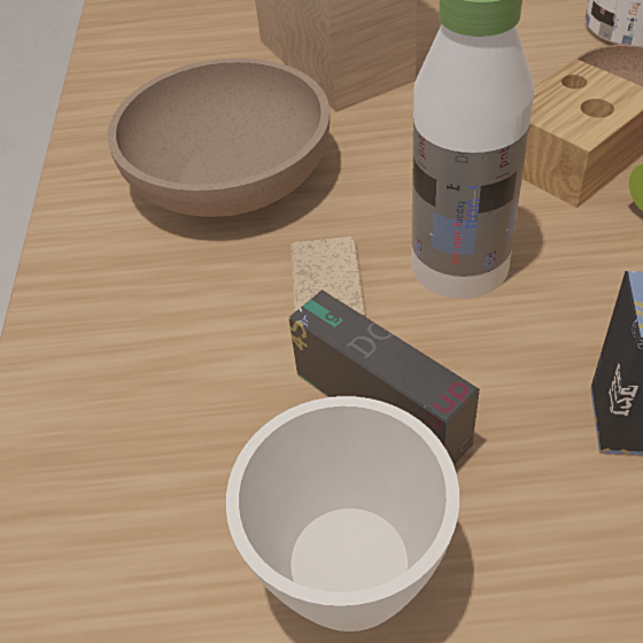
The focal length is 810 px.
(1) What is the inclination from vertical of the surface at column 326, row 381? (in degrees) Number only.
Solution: 0
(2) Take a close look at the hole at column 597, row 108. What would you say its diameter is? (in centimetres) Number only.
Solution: 1.7
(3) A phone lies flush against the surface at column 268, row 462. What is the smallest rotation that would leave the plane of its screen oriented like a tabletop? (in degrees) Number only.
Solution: 80
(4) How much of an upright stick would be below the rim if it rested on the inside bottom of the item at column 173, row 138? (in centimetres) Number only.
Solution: 3.6
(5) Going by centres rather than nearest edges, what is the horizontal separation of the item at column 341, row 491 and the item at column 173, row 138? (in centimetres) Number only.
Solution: 24.1
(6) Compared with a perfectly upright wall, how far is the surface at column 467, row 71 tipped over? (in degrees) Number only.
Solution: 21
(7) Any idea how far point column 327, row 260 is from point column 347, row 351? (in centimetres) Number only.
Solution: 9.2
